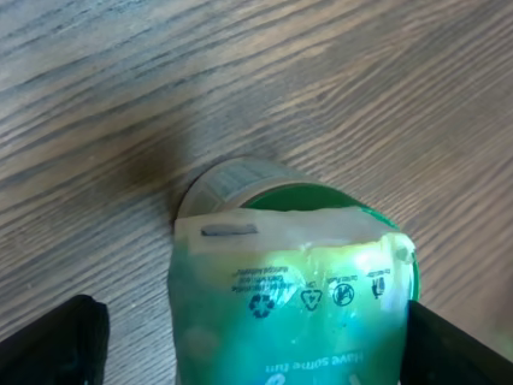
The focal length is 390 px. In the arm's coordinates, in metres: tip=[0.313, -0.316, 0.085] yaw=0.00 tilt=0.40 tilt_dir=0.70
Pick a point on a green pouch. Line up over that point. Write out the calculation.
Green pouch: pixel (295, 311)
Spot straight below the gripper: (242, 317)
Error right in the picture ≈ 0.004 m
Error up in the picture ≈ 0.013 m
Picture right, in the arm's axes = (cos(yaw), sin(yaw)) = (cos(0.00), sin(0.00)) = (1.000, 0.000)
Picture up, in the arm's axes = (-sin(yaw), cos(yaw)) = (0.000, 1.000)
Move = error right · picture right + error up · picture up = 0.004 · (1.000, 0.000) + 0.013 · (0.000, 1.000) = (0.004, 0.013) m
Target = tip + move = (0.313, -0.316) + (0.004, 0.013) = (0.317, -0.303) m
Distance to move = √(0.004² + 0.013²) = 0.014 m
Lined up before moving (within 0.02 m)? 0.014 < 0.02, so yes
